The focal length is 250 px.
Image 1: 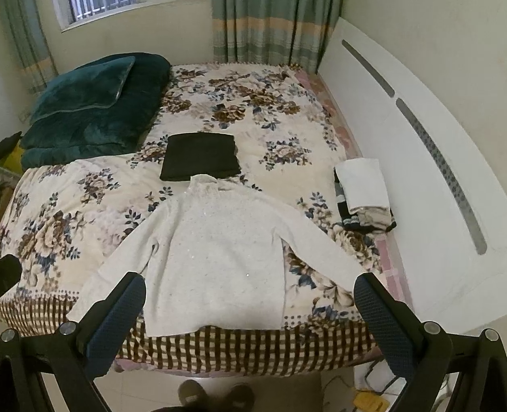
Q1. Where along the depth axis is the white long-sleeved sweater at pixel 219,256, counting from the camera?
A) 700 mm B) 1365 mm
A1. A)

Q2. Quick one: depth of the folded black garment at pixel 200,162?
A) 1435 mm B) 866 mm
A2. B)

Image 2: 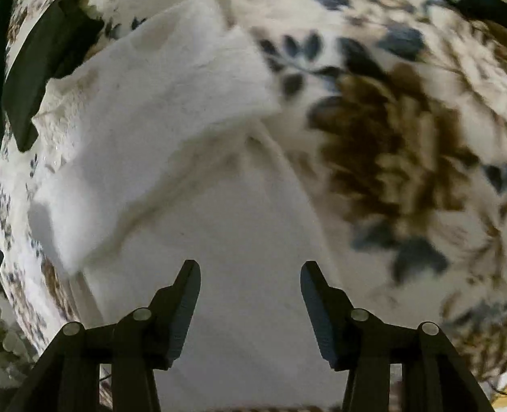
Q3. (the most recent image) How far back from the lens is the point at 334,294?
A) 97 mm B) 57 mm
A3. A)

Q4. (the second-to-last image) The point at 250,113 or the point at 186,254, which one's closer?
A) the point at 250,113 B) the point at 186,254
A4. B)

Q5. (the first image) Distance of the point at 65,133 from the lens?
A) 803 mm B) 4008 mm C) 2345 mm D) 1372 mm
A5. A)

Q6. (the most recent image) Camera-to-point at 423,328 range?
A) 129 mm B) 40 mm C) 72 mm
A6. C)

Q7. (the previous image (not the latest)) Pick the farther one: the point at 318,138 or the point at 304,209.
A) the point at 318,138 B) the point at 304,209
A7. A)

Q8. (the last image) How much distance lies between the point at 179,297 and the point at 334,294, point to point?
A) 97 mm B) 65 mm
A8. B)

